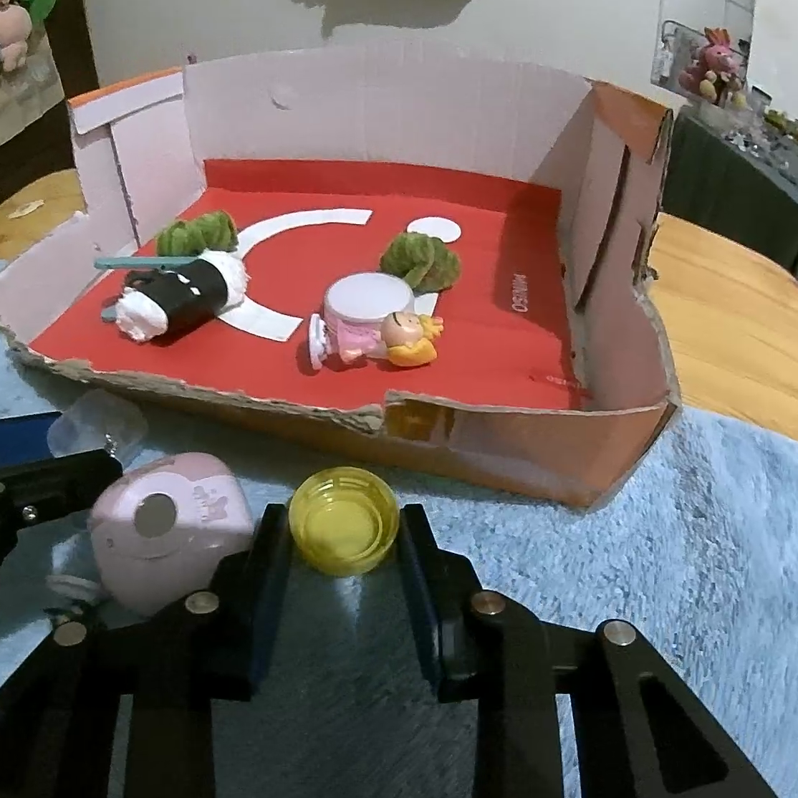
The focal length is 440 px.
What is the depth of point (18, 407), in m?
0.176
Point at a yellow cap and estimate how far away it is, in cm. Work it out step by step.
Pixel: (345, 540)
Endpoints: (338, 467), (350, 576)
Span in pixels = sqrt((350 - 338)^2 + (576 - 467)^2) = 110 px
Actual span ≈ 3.1 cm
Depth = focal length * actual span / span in pixels = 440 * 3.1 / 110 = 12.4 cm
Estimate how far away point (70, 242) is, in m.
0.206
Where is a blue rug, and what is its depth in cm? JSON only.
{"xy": [703, 558], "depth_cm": 11.0}
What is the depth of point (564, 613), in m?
0.110
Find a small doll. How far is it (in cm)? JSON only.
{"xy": [390, 329], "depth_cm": 16.0}
